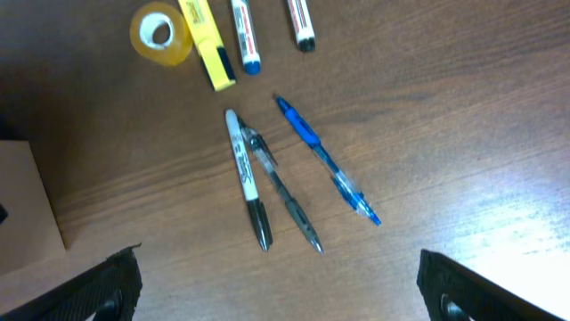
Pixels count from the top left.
How far left/right, up/down and in/out from the fingertips is the yellow highlighter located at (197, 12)?
Left by 3.2 inches, up by 3.3 inches and forward by 8.9 inches

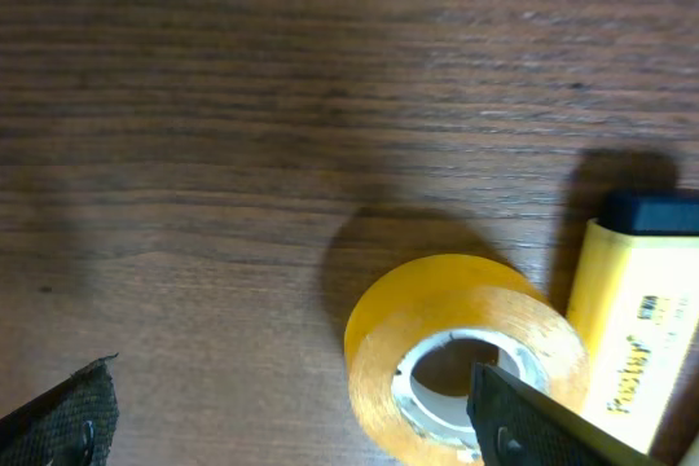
How far left/right, up/down and in/out from the fingertips is the yellow highlighter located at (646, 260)?
Right by 3.0 inches, up by 1.1 inches and forward by 0.3 inches

